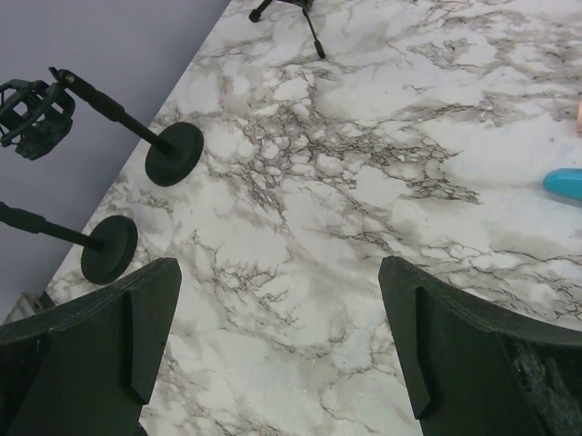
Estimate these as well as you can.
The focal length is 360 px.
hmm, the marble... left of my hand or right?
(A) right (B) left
A
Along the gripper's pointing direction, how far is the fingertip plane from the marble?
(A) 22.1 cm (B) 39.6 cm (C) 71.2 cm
A
